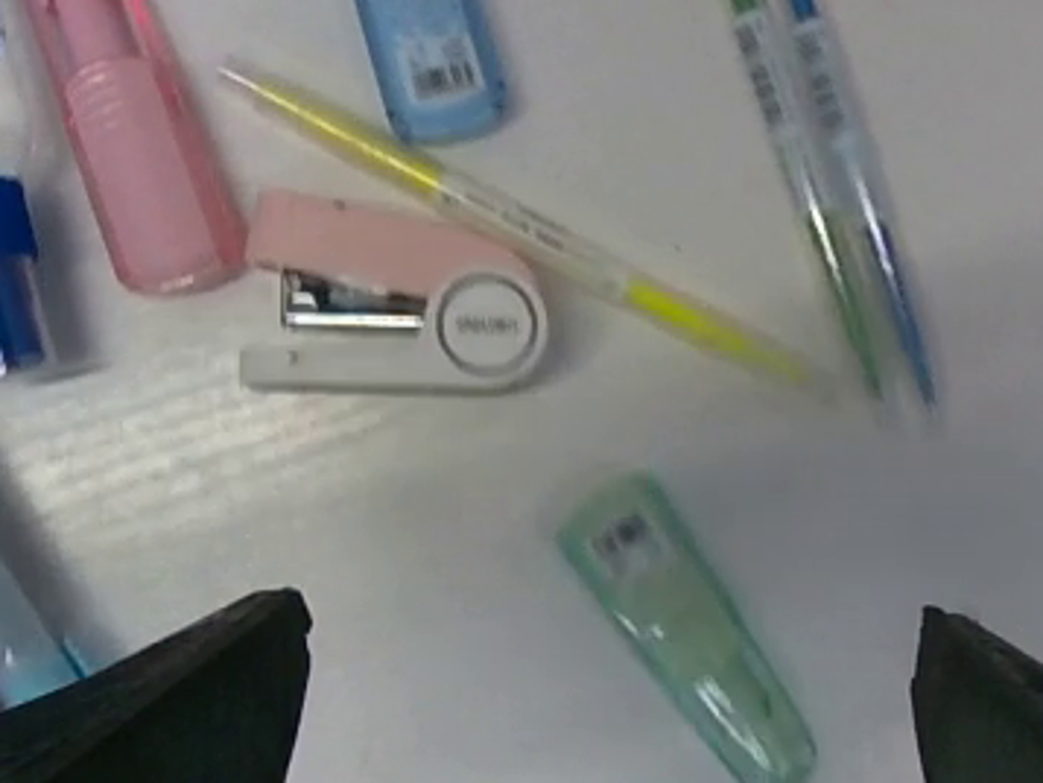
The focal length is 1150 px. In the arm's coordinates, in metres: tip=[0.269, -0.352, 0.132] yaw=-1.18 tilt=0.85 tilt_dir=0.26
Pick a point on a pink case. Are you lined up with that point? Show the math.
Pink case: at (165, 205)
Where the gripper would land if lowered vertically: (549, 548)
Offset right in the image ≈ -0.082 m
Offset up in the image ≈ 0.074 m
Image right, in the arm's axes = (cos(yaw), sin(yaw)) = (cos(-1.18), sin(-1.18)) = (0.381, -0.925)
Image up, in the arm's axes = (-sin(yaw), cos(yaw)) = (0.925, 0.381)
Move = offset right × image right + offset up × image up = -0.082 × (0.381, -0.925) + 0.074 × (0.925, 0.381) = (0.037, 0.104) m
Target = tip + move = (0.269, -0.352) + (0.037, 0.104) = (0.306, -0.248) m
Length of the move = √(0.037² + 0.104²) = 0.110 m
Lined up (within 0.02 m)? 0.110 ≥ 0.02, so no
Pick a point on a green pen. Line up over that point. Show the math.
Green pen: at (828, 229)
Where the gripper would land if lowered vertically: (549, 548)
Offset right in the image ≈ 0.065 m
Offset up in the image ≈ 0.076 m
Image right, in the arm's axes = (cos(yaw), sin(yaw)) = (cos(-1.18), sin(-1.18)) = (0.381, -0.925)
Image up, in the arm's axes = (-sin(yaw), cos(yaw)) = (0.925, 0.381)
Move = offset right × image right + offset up × image up = 0.065 × (0.381, -0.925) + 0.076 × (0.925, 0.381) = (0.095, -0.031) m
Target = tip + move = (0.269, -0.352) + (0.095, -0.031) = (0.364, -0.383) m
Length of the move = √(0.095² + (-0.031)²) = 0.100 m
Lined up before the move (within 0.02 m)? 0.100 ≥ 0.02, so no
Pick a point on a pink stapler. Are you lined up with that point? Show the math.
Pink stapler: at (404, 302)
Where the gripper would land if lowered vertically: (549, 548)
Offset right in the image ≈ -0.032 m
Offset up in the image ≈ 0.054 m
Image right, in the arm's axes = (cos(yaw), sin(yaw)) = (cos(-1.18), sin(-1.18)) = (0.381, -0.925)
Image up, in the arm's axes = (-sin(yaw), cos(yaw)) = (0.925, 0.381)
Move = offset right × image right + offset up × image up = -0.032 × (0.381, -0.925) + 0.054 × (0.925, 0.381) = (0.038, 0.050) m
Target = tip + move = (0.269, -0.352) + (0.038, 0.050) = (0.307, -0.302) m
Length of the move = √(0.038² + 0.050²) = 0.063 m
Lined up (within 0.02 m)? 0.063 ≥ 0.02, so no
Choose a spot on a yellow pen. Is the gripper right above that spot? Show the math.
Yellow pen: at (477, 205)
Where the gripper would land if lowered vertically: (549, 548)
Offset right in the image ≈ -0.017 m
Offset up in the image ≈ 0.077 m
Image right, in the arm's axes = (cos(yaw), sin(yaw)) = (cos(-1.18), sin(-1.18)) = (0.381, -0.925)
Image up, in the arm's axes = (-sin(yaw), cos(yaw)) = (0.925, 0.381)
Move = offset right × image right + offset up × image up = -0.017 × (0.381, -0.925) + 0.077 × (0.925, 0.381) = (0.065, 0.045) m
Target = tip + move = (0.269, -0.352) + (0.065, 0.045) = (0.334, -0.307) m
Length of the move = √(0.065² + 0.045²) = 0.079 m
Lined up (within 0.02 m)? 0.079 ≥ 0.02, so no
